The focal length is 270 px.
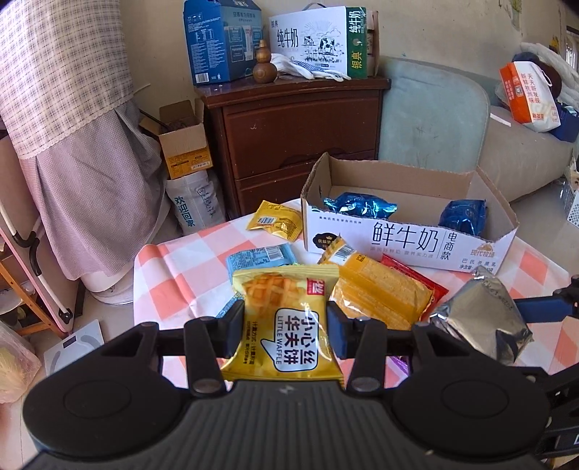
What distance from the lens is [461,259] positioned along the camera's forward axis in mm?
293

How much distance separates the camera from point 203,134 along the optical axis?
64.2 centimetres

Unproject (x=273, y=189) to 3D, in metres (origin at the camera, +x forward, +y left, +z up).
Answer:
(0.693, 0.034, 0.140)

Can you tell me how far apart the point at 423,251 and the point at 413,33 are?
120.3 centimetres

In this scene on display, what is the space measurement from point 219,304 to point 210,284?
1.48 inches

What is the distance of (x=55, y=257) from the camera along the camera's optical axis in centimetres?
56.9

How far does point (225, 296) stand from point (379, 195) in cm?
31.6

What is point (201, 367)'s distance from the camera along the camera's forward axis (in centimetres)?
6.7

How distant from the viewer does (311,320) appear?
0.13m

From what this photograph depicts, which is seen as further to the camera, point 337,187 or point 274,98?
point 274,98

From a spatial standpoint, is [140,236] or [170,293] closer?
[170,293]

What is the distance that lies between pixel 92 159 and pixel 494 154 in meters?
1.00

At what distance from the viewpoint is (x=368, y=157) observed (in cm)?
75.4

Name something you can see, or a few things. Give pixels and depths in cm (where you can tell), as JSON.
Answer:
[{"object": "open cardboard milk box", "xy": [409, 242], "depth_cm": 30.4}, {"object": "sofa cushion", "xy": [430, 115], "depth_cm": 52.4}, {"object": "checked tablecloth", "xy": [173, 274], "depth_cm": 35.1}, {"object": "silver packet", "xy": [481, 318]}, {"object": "small open carton", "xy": [184, 144], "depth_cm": 63.8}, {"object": "yellow Little Waffle packet", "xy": [285, 325], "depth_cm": 13.2}]

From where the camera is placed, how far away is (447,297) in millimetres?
286

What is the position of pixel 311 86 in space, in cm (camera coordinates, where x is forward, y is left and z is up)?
(53.8, -5.8, 35.5)

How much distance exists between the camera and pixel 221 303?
30.8 centimetres

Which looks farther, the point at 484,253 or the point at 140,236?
the point at 140,236
